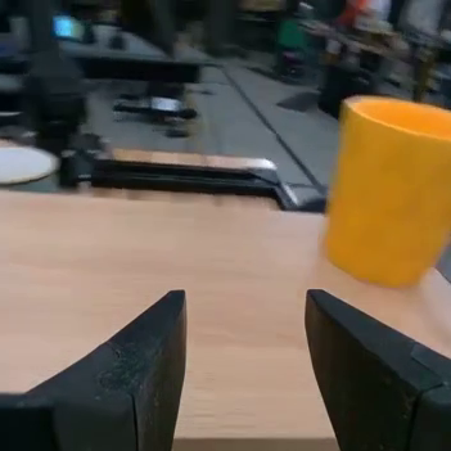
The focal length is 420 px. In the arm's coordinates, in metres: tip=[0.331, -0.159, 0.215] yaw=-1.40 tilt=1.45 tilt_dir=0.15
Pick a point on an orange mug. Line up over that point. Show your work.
Orange mug: pixel (407, 193)
Spot straight below the gripper: below the image
Error right in the image ≈ 0.101 m
Error up in the image ≈ 0.125 m
Image right, in the arm's axes = (cos(yaw), sin(yaw)) = (cos(-1.40), sin(-1.40)) = (0.170, -0.985)
Image up, in the arm's axes = (-sin(yaw), cos(yaw)) = (0.985, 0.170)
Move = error right × image right + error up × image up = 0.101 × (0.170, -0.985) + 0.125 × (0.985, 0.170) = (0.140, -0.078) m
New position = tip + move = (0.331, -0.159) + (0.140, -0.078) = (0.471, -0.237) m
Distance to move = √(0.140² + (-0.078)²) = 0.160 m
Lined up before the move (within 0.02 m)? 0.160 ≥ 0.02, so no
